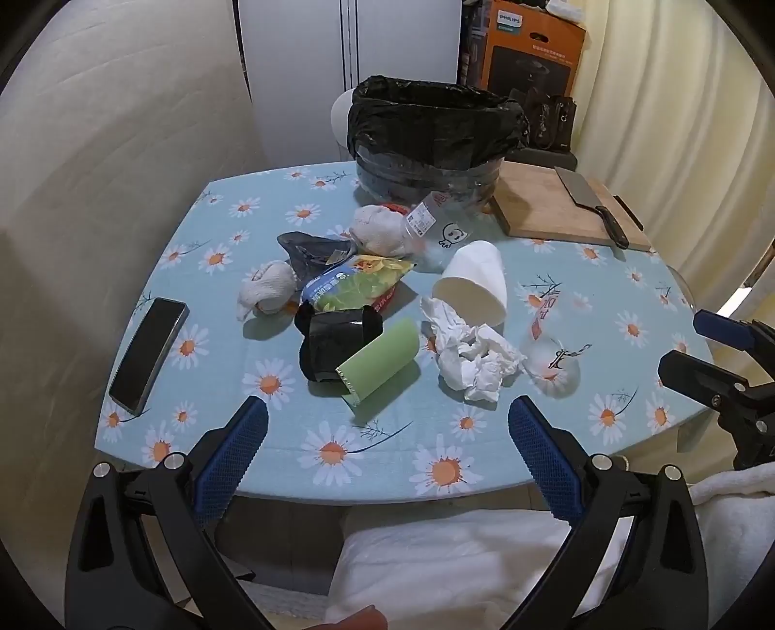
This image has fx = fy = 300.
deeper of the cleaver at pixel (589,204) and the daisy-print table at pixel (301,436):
cleaver
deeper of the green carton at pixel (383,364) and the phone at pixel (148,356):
phone
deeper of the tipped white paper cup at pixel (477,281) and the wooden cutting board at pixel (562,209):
wooden cutting board
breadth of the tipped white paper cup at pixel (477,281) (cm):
7.5
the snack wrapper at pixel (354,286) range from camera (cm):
31.8
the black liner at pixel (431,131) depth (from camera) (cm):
29.7
